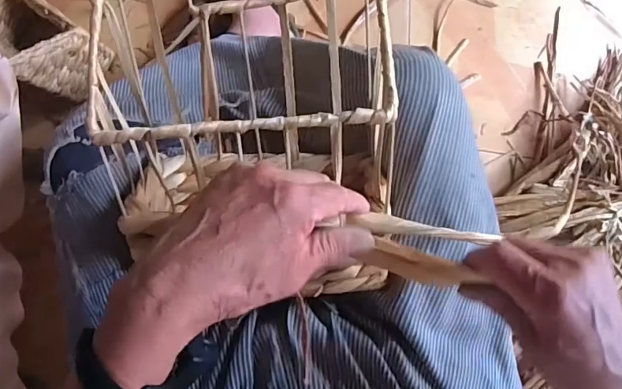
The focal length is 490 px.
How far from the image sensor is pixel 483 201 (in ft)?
1.409

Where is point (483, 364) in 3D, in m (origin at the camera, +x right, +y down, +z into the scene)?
(0.163, 0.155, 0.409)

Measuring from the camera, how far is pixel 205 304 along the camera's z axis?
0.264 metres

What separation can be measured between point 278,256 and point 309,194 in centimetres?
4.2

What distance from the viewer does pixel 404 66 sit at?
1.448 ft

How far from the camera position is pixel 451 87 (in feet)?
1.424

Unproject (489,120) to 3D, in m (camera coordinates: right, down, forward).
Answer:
(0.350, -0.142, 0.890)

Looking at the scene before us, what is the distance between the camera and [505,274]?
0.902 ft

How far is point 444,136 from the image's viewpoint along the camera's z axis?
16.63 inches

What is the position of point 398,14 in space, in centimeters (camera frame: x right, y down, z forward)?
(17.7, -35.0, 89.1)

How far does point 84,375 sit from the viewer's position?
0.860 ft

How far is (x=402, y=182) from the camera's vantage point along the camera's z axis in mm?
419

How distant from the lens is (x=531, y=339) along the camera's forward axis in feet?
0.896

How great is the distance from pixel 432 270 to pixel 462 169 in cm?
14.8
